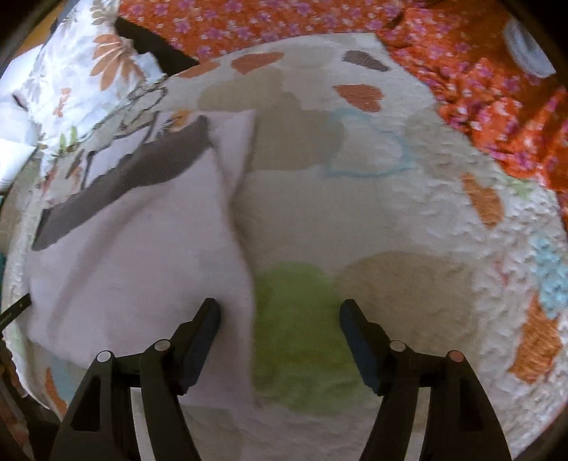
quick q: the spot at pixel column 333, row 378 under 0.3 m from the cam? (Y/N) Y
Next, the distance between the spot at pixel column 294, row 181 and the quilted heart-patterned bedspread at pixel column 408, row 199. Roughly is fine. The direct distance between the spot at pixel column 294, row 181 and the quilted heart-patterned bedspread at pixel column 408, row 199 works out to 0.09 m.
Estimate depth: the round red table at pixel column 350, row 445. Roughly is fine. This photo doesn't show any round red table.
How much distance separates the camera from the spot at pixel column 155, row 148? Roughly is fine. The spot at pixel column 155, row 148 has a depth from the camera of 0.19 m.
